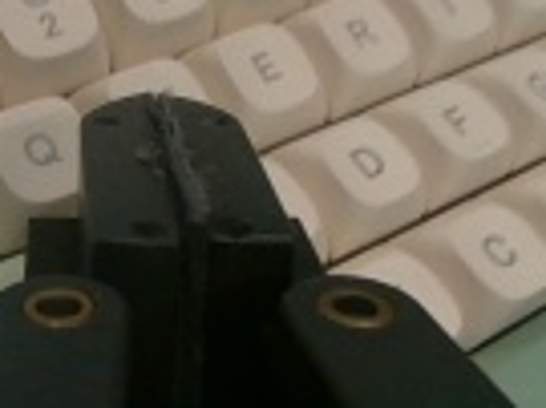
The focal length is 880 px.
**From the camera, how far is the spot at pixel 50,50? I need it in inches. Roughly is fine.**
It's 5 inches away.

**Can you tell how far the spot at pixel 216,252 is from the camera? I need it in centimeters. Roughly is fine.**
I'd say 8 centimeters.

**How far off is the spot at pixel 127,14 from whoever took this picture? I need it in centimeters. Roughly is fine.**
The camera is 12 centimeters from the spot at pixel 127,14.

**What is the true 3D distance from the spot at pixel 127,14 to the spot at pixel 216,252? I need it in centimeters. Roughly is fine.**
They're about 6 centimeters apart.

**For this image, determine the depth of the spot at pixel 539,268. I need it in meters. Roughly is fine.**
Estimated at 0.13 meters.

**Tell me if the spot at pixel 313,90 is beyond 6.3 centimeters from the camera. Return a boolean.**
true

